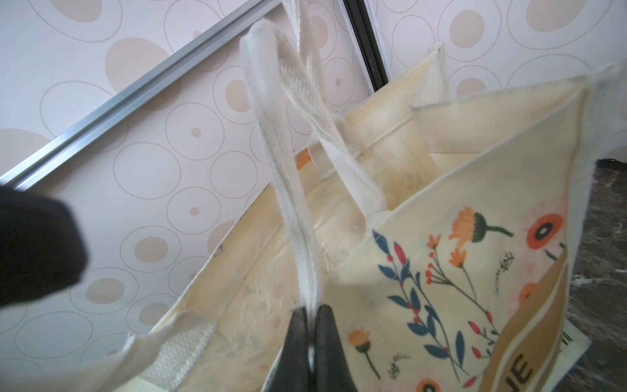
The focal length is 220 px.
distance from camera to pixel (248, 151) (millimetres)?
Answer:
~493 millimetres
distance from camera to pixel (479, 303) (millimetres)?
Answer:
~148 millimetres
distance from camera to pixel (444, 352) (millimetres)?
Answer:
~140 millimetres
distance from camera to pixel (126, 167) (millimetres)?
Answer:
~394 millimetres
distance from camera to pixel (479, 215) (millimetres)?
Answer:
~130 millimetres
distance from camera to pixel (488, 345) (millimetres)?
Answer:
~157 millimetres
